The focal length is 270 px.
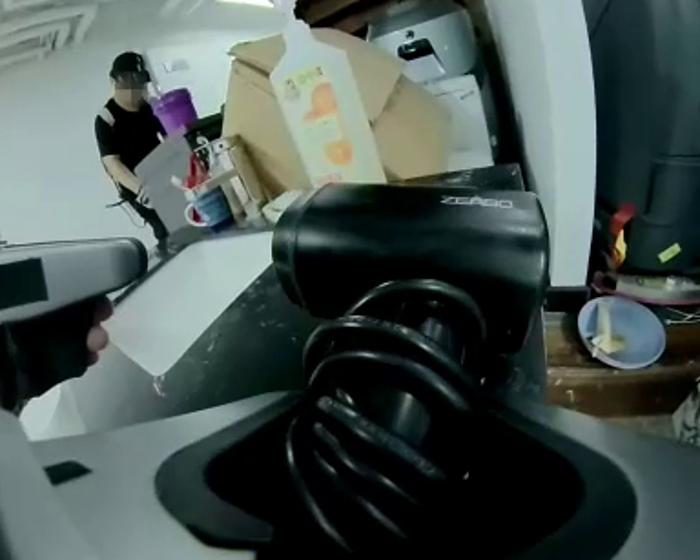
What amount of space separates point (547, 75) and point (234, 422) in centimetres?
66.6

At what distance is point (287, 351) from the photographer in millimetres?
206

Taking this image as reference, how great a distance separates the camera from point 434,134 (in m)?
0.546

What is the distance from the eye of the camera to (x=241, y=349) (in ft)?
0.750

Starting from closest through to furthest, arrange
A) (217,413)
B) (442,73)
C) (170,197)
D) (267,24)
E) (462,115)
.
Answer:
(217,413)
(462,115)
(170,197)
(442,73)
(267,24)

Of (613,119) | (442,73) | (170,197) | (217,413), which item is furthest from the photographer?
(442,73)

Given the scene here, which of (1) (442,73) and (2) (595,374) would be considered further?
(1) (442,73)

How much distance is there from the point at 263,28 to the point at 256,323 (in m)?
4.131

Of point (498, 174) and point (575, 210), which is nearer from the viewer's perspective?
point (498, 174)

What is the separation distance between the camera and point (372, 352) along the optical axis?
0.093 metres

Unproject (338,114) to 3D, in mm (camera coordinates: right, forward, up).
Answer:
(-19, 305, 203)

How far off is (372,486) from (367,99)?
48.3cm

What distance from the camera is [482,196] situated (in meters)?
0.104

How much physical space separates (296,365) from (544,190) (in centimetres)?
79.3

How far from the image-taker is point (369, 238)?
0.368 ft

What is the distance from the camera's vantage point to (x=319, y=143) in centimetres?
33.8

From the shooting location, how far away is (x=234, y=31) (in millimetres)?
2476

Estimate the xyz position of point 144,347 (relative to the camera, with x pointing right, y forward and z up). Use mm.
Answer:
(-246, 295, -83)

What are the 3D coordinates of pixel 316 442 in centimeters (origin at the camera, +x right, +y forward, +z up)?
(-1.3, 9.5, -5.9)

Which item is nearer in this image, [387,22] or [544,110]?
[544,110]

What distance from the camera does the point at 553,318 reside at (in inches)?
27.45

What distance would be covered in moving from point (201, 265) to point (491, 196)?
0.468 metres

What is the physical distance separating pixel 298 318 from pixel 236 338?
0.208 ft
